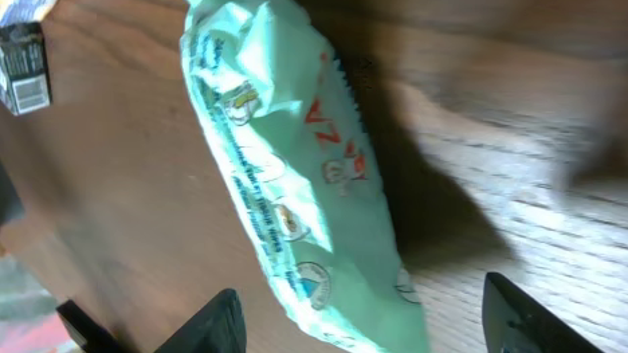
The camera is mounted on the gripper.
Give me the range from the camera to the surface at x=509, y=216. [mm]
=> ~111 mm
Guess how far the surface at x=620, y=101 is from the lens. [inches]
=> ~3.2 in
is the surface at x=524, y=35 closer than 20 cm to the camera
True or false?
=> True
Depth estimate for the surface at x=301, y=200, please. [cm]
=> ~10.9 cm
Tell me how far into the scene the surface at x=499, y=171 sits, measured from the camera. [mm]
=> ~107 mm
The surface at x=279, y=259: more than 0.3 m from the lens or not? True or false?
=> False
